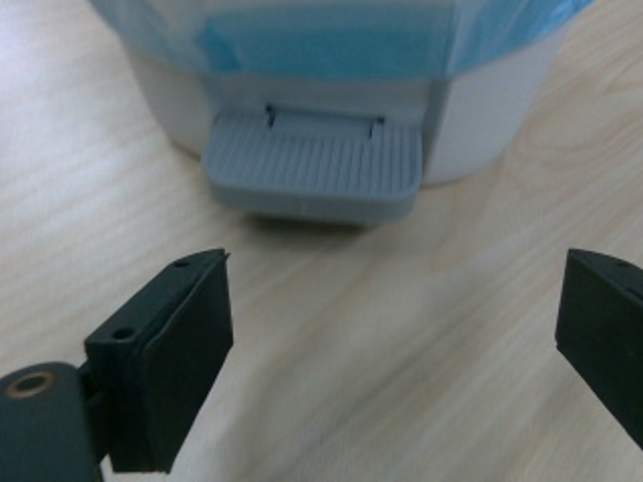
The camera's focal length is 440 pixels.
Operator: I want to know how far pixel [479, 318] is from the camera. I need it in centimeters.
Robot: ~13.9 centimeters
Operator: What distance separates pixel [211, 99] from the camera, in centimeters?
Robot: ~14.5 centimeters
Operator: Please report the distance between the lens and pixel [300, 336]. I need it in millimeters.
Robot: ~135 millimeters
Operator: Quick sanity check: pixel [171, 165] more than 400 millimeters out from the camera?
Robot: No
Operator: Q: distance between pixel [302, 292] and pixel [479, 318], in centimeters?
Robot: ~5.9 centimeters
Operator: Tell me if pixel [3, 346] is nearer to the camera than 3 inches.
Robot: No
